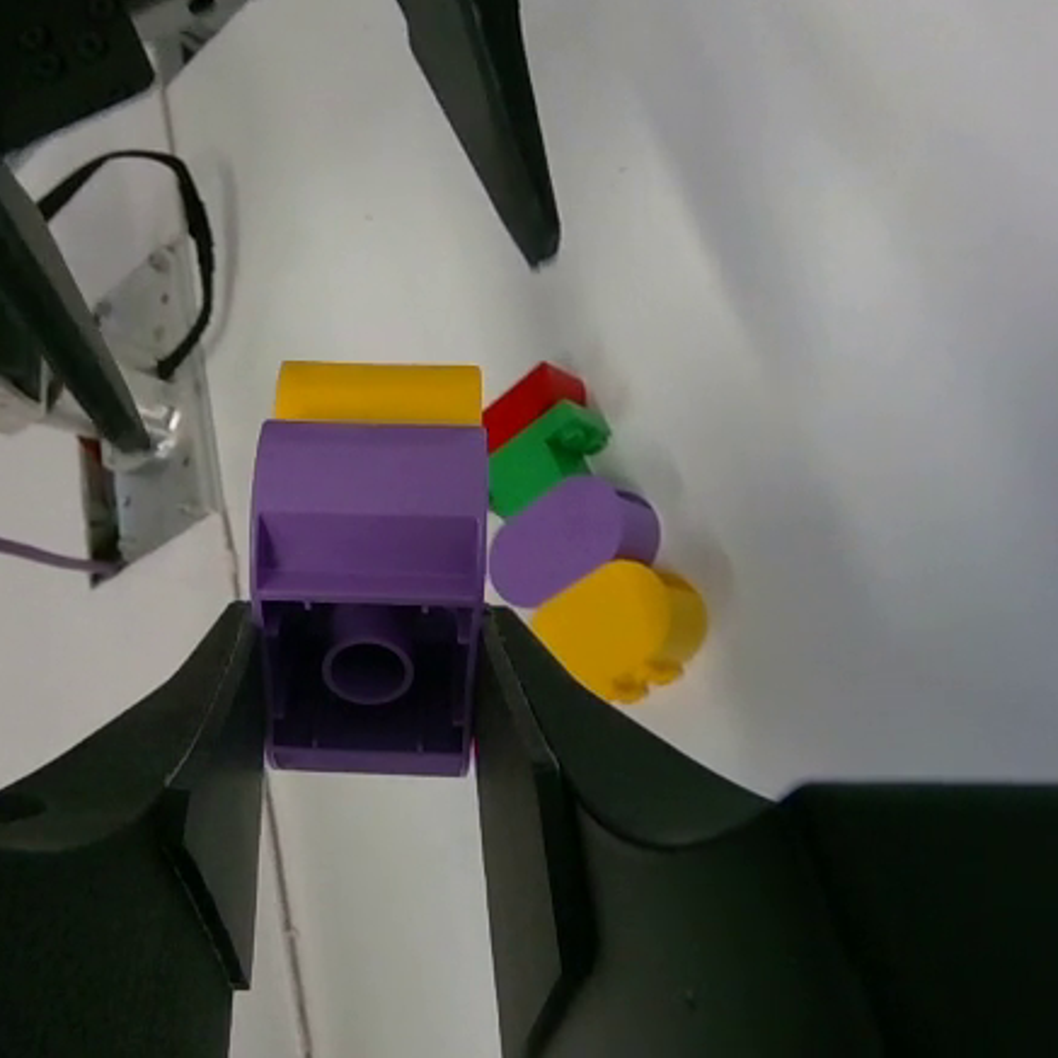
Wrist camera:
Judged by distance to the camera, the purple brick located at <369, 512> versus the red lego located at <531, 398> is closer.
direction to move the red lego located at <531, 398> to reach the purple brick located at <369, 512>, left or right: left
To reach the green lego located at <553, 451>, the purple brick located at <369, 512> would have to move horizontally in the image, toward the right.
